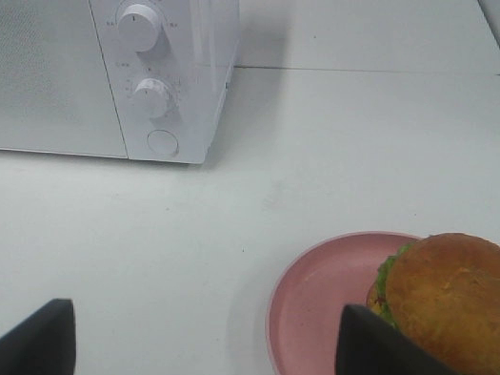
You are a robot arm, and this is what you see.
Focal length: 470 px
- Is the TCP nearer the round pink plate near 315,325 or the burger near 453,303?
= burger
